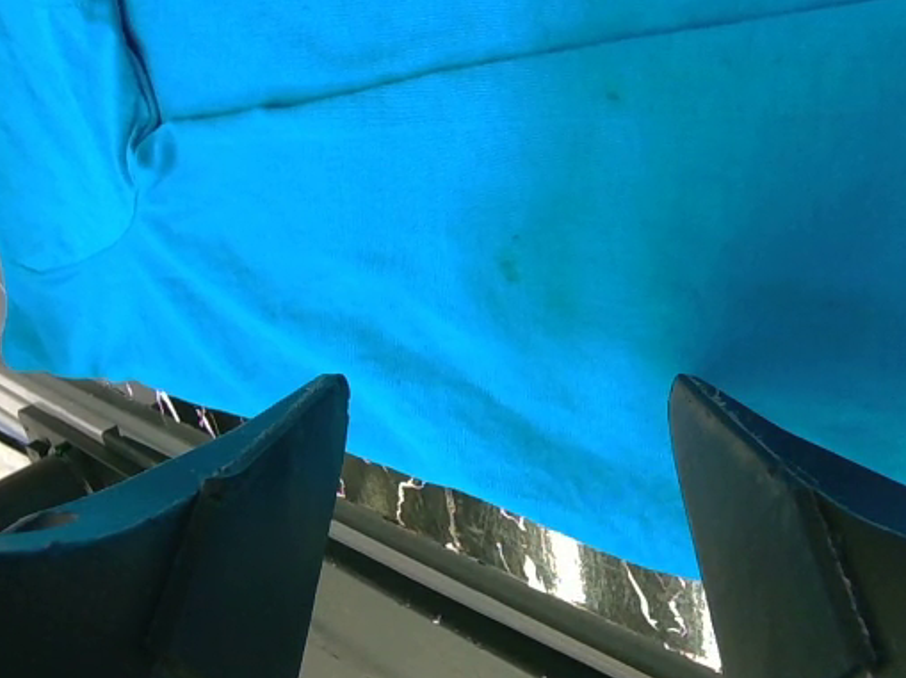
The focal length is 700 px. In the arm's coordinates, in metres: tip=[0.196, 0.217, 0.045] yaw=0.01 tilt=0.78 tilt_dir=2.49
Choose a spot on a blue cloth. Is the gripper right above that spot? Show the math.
Blue cloth: pixel (509, 148)
Where the gripper would land: (585, 340)
Offset right in the image ≈ -0.021 m
Offset up in the image ≈ 0.045 m
Image right, in the arm's axes = (cos(yaw), sin(yaw)) = (cos(0.01), sin(0.01)) = (1.000, 0.010)
Image up, in the arm's axes = (-sin(yaw), cos(yaw)) = (-0.010, 1.000)
Move = offset right · image right + offset up · image up = -0.021 · (1.000, 0.010) + 0.045 · (-0.010, 1.000) = (-0.021, 0.045) m
Target = tip + move = (0.196, 0.217) + (-0.021, 0.045) = (0.175, 0.262) m
Distance to move = √((-0.021)² + 0.045²) = 0.050 m
Lined up (within 0.02 m)? 0.050 ≥ 0.02, so no
